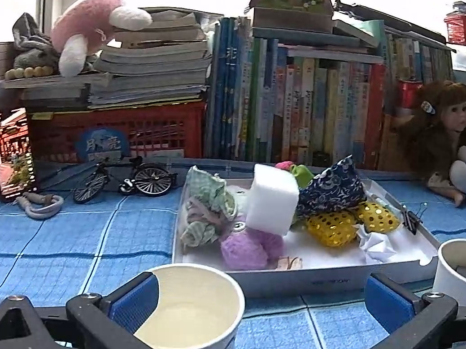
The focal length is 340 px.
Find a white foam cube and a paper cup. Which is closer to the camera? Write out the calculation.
White foam cube: pixel (274, 188), depth ≈ 34.4 cm
Paper cup: pixel (456, 252), depth ≈ 25.6 cm
Depths: 25.6 < 34.4
Answer: paper cup
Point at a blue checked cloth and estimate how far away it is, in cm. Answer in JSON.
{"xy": [97, 244], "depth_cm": 36.5}
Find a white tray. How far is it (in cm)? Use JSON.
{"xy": [341, 269], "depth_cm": 31.0}
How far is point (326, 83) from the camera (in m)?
0.650
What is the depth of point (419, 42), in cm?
66.1
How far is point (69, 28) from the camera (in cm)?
45.9
